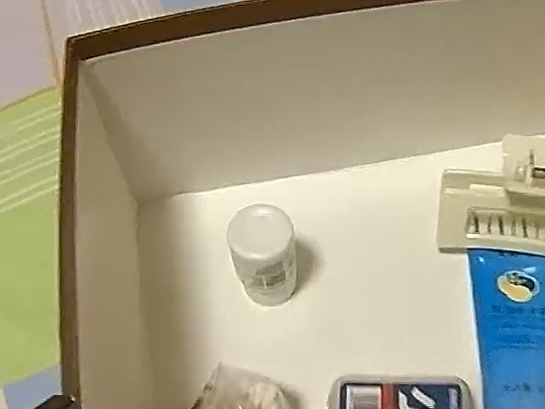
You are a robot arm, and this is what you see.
Q1. Would the white hair clip be on the left or right hand side of a person facing the camera head-on?
A1. Left.

Q2. Which direction, left or right, would a camera pan that heads toward the blue tube?
A2. Right.

Q3. Hit the blue tube sideways toward the nearest side edge of the frame. Which way is that, right or left?
A3. Right.

Q4. Counting the small white bottle at (265, 255) and the white hair clip, how many lie further right in the image than the white hair clip: one or none?
A4. None.

